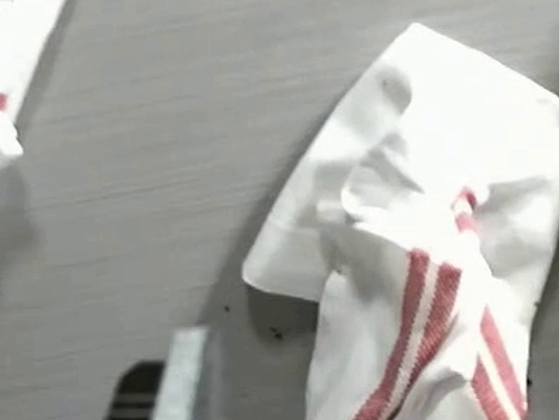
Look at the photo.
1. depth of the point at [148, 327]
Roughly 20.5 in
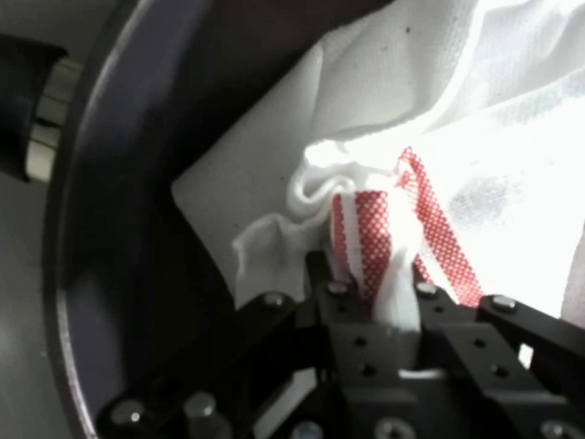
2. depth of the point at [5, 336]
Roughly 7.6 in
